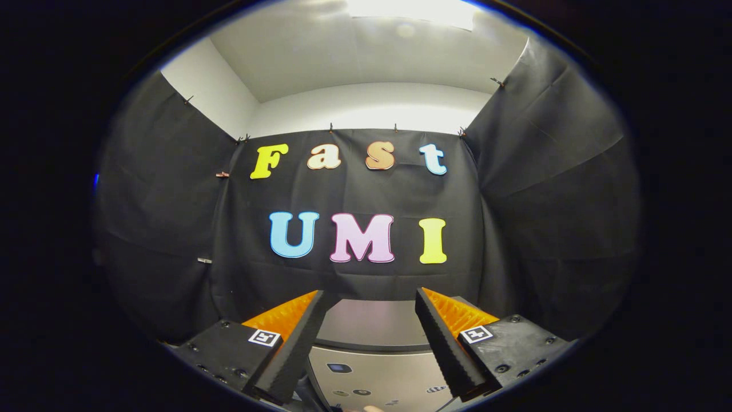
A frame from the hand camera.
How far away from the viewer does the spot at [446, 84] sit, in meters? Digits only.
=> 1.793
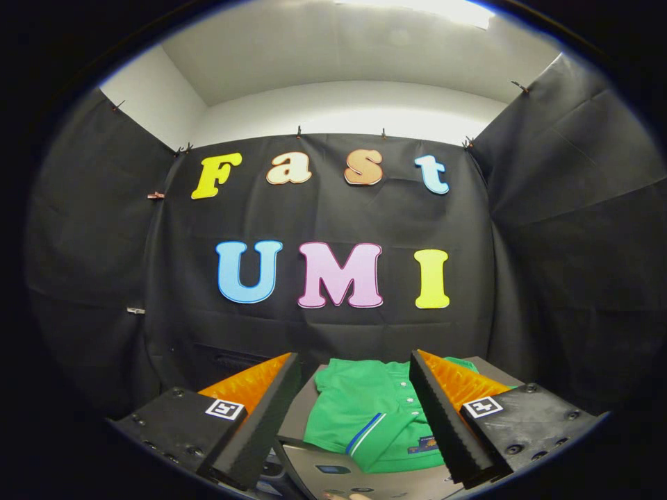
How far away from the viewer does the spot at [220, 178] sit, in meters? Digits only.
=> 1.129
